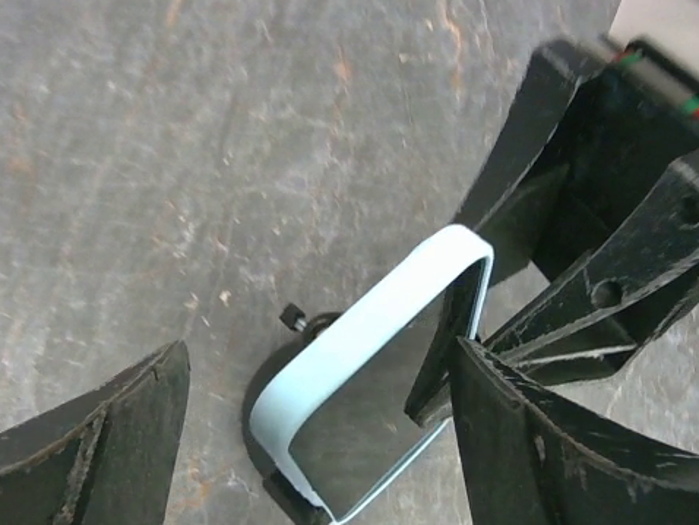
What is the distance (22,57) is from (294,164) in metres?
0.274

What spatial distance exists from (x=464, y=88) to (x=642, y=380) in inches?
10.85

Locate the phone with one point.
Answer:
(361, 369)

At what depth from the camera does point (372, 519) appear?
1.178 feet

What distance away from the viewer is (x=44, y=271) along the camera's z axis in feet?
1.385

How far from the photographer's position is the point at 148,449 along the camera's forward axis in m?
0.112

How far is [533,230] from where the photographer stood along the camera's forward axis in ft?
0.723

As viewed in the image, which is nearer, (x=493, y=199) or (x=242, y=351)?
(x=493, y=199)

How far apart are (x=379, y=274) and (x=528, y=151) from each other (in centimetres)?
25.0

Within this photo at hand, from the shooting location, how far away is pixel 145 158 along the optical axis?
0.466m

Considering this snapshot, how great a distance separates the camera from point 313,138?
48.0 centimetres

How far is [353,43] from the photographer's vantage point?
523mm

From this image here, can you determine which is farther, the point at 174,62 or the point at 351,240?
the point at 174,62

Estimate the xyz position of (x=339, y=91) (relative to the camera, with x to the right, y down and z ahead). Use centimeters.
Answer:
(-0.9, -14.8, 50.0)

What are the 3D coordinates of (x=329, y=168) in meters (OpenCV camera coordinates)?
(-0.016, -0.076, 0.468)

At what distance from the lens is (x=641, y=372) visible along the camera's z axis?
405 millimetres

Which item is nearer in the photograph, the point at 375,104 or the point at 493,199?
the point at 493,199

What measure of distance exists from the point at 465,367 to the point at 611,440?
0.051 m
